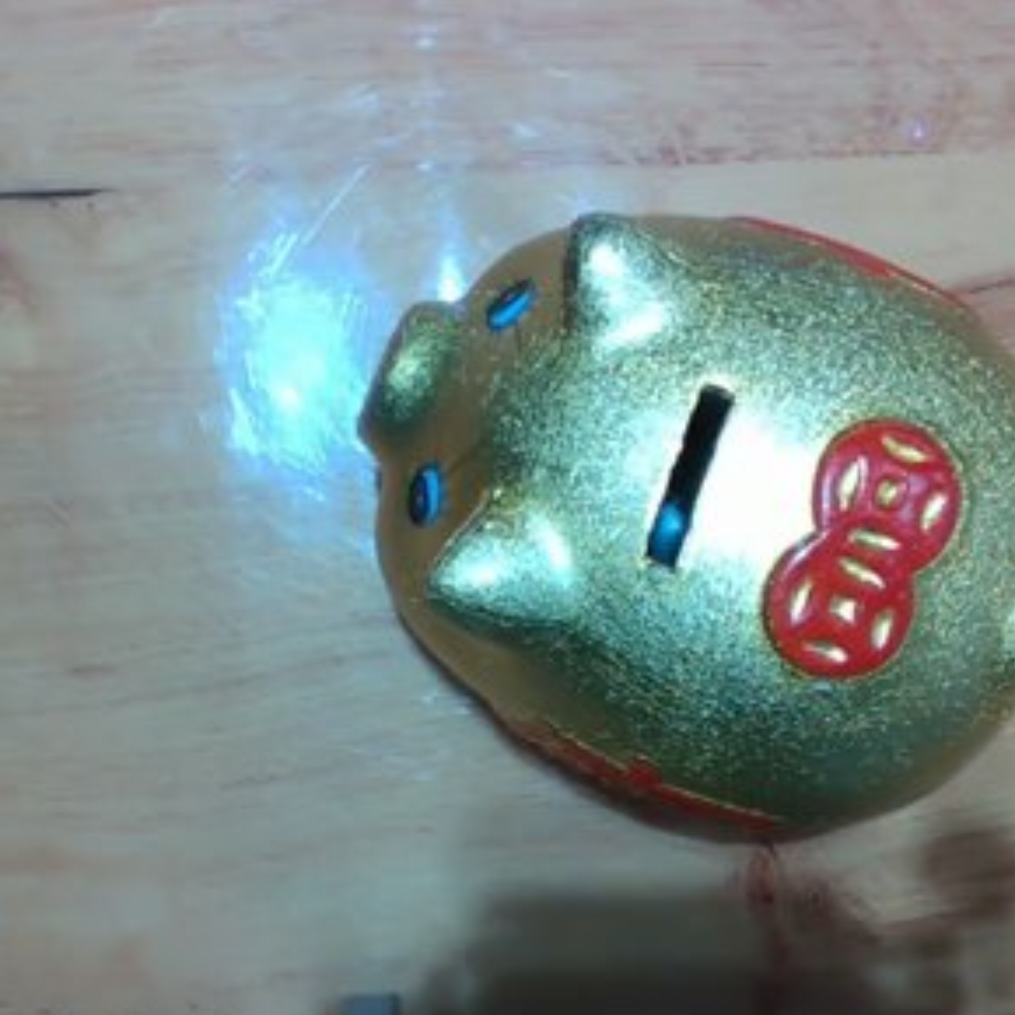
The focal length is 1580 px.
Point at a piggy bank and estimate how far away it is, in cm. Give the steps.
Pixel: (712, 435)
Edges: (689, 811), (737, 221)
Apparent size = √((737 − 689)² + (811 − 221)²) = 592 px
Physical size ≈ 12.5 cm
Depth = focal length × physical size ÷ apparent size = 1580 × 12.5 ÷ 592 = 33.4 cm
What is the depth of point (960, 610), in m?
0.310
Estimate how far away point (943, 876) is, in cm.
42.9
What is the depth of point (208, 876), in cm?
42.9
